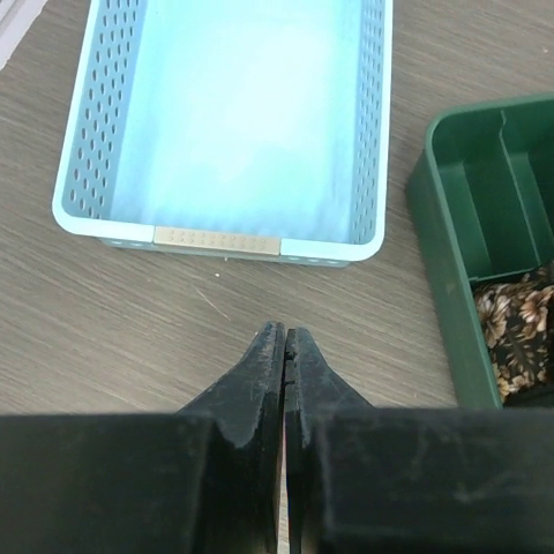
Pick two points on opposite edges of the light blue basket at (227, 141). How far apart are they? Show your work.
Real size ≈ 20.9 cm
Edges: (68, 121), (387, 133)
Size in pixels = √((387 − 68)² + (133 − 121)²) = 319 px
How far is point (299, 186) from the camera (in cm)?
40.7
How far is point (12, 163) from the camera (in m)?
0.401
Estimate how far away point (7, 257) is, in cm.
38.4
